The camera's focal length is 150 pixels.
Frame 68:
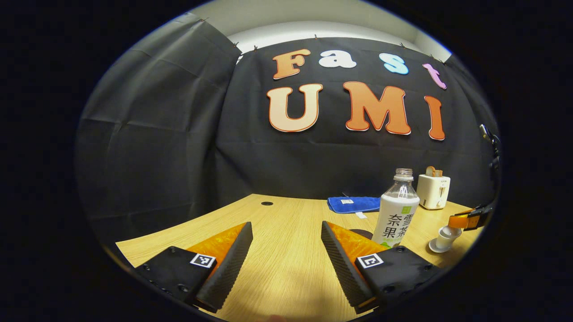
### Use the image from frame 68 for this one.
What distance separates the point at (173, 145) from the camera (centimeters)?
Somewhere near 53.0 cm.

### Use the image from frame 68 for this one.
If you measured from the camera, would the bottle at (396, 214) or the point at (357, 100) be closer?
Pretty sure it's the bottle at (396, 214).

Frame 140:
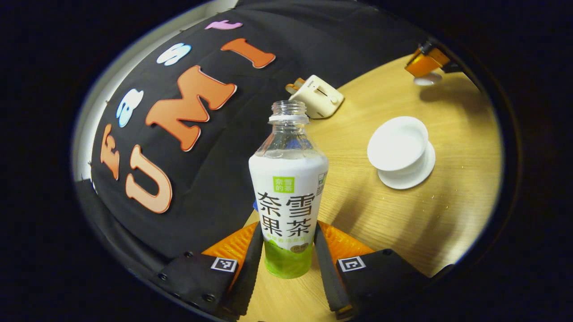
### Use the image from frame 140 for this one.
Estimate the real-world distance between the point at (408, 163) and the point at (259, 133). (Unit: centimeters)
Approximately 62.1 cm.

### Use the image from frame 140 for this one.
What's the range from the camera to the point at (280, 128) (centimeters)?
It's 10.7 cm away.

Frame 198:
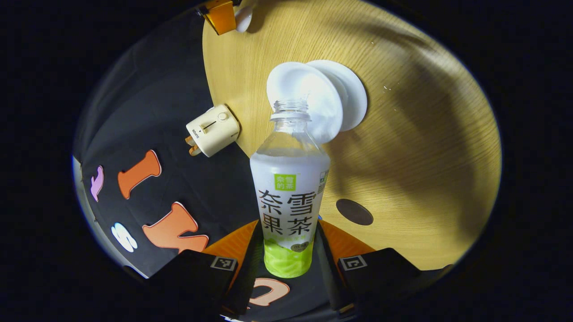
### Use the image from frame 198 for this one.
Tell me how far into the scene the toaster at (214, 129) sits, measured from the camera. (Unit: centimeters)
Maybe 43.6 cm.

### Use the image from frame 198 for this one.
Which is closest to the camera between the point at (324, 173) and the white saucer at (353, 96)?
It looks like the point at (324, 173) is nearer.

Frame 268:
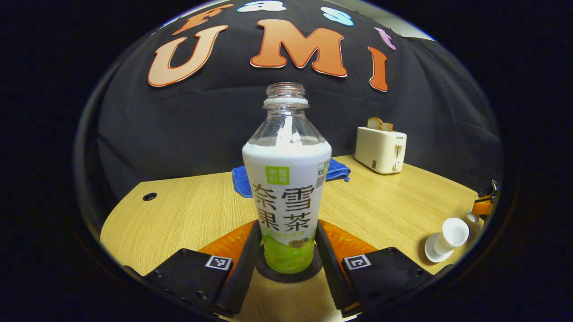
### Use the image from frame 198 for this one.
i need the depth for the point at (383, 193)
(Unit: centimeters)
The depth is 21.0 cm.

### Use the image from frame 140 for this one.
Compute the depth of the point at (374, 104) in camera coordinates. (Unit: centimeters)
Estimated at 35.1 cm.

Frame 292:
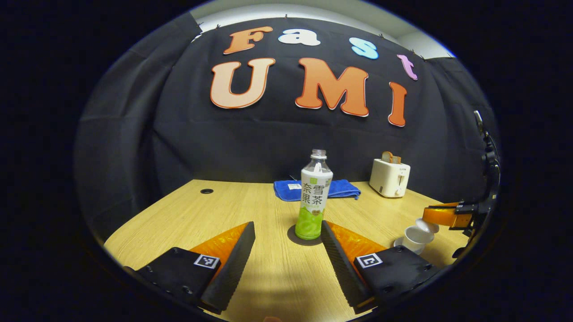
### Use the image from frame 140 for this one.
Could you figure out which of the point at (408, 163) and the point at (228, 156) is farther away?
That would be the point at (228, 156).

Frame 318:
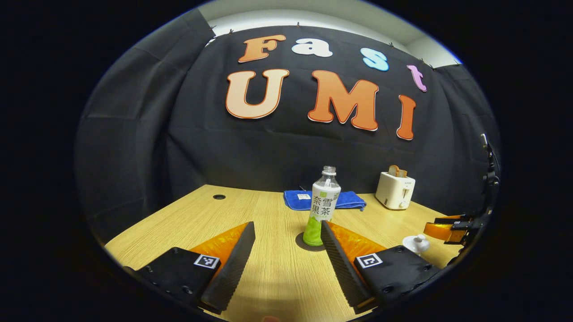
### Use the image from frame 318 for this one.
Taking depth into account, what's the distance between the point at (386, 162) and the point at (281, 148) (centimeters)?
They're about 63.0 cm apart.

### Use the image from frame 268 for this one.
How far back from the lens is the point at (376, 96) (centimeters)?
Somewhere near 58.8 cm.

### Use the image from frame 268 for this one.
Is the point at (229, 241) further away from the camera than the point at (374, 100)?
No

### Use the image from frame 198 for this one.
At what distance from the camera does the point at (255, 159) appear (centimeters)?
It's roughly 9.5 cm from the lens.

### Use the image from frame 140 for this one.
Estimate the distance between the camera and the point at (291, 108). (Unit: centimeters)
It's 10.3 cm away.

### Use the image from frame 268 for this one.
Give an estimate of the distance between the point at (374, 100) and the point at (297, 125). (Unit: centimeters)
~77.2 cm

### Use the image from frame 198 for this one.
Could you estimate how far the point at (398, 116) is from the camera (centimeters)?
Close to 11.5 cm.

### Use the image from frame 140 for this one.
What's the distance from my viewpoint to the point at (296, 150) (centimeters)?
It's 9.9 cm away.

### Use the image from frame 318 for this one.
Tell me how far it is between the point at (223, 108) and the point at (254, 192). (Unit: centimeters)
It's about 50.4 cm.

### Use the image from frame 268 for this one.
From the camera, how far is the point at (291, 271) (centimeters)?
Depth: 12.3 cm.

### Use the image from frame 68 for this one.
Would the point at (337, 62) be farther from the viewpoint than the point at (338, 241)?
Yes

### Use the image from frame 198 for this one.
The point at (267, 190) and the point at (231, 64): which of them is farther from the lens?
The point at (231, 64), by depth.

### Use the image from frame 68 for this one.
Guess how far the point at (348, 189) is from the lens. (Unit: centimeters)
68.8 cm, roughly.

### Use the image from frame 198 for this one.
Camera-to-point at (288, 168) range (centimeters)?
The point at (288, 168) sits about 8.8 cm away.

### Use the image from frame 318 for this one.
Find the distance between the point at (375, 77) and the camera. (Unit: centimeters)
About 60.4 cm.

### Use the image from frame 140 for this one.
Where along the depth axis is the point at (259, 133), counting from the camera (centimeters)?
65.6 cm.

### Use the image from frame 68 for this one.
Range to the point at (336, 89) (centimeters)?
About 65.9 cm.

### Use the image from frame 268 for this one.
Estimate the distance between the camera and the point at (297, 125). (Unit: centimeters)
I'd say 8.9 cm.

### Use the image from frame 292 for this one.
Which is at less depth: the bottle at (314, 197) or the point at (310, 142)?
That's the bottle at (314, 197).

